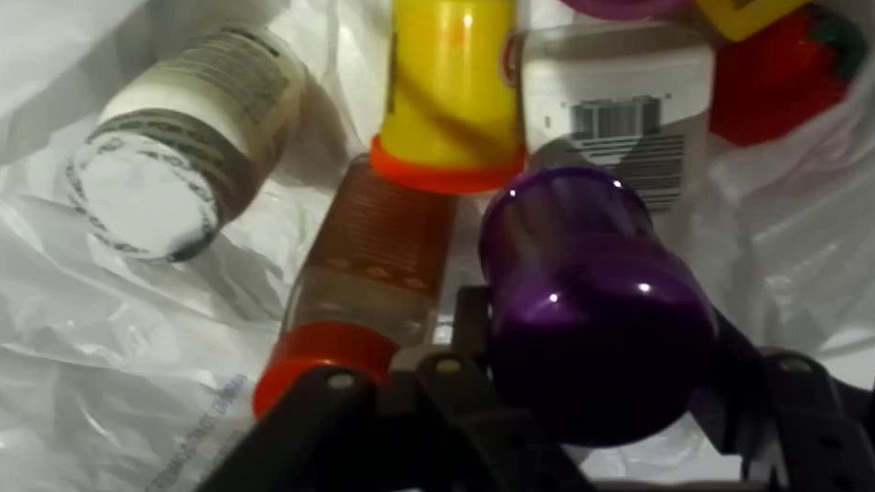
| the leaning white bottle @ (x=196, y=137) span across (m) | 0.045 |
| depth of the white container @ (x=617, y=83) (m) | 0.203 |
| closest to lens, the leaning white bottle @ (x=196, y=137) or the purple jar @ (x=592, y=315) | purple jar |
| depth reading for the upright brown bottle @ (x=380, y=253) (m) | 0.210 |
